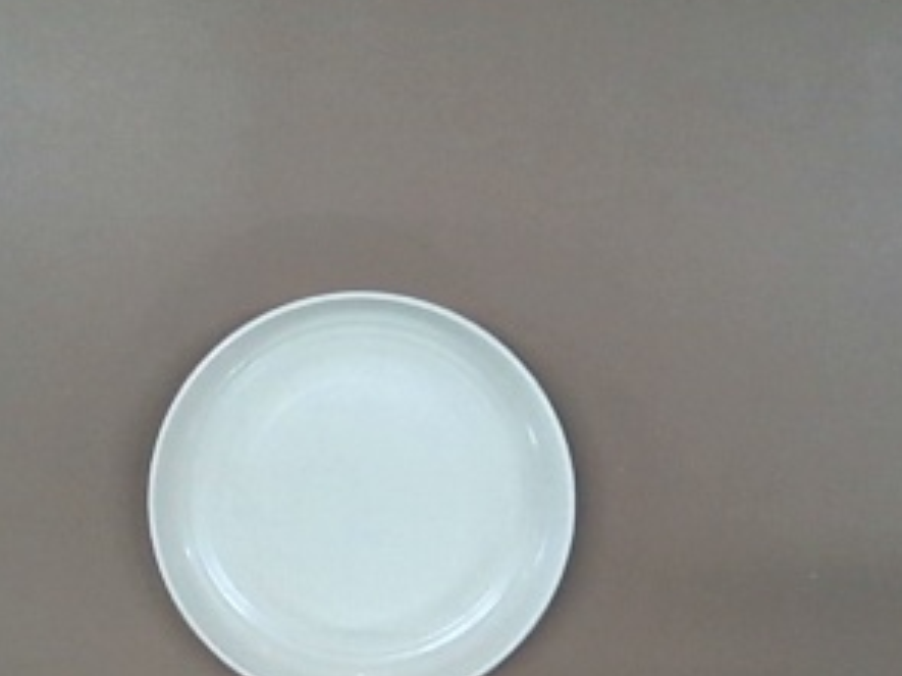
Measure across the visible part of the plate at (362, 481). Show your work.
Real size ≈ 19.7 cm
Edges: (151, 501), (573, 501)
Apparent size = 573 - 151 = 422 px
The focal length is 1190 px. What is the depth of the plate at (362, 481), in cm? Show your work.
Depth = focal length * real size / apparent size = 1190 * 19.7 / 422 = 55.6 cm
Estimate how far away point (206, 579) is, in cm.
57.2
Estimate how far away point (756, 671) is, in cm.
58.3
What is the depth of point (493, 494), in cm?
56.7
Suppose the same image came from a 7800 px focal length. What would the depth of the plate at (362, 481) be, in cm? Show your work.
Depth = focal length * real size / apparent size = 7800 * 19.7 / 422 = 364.1 cm
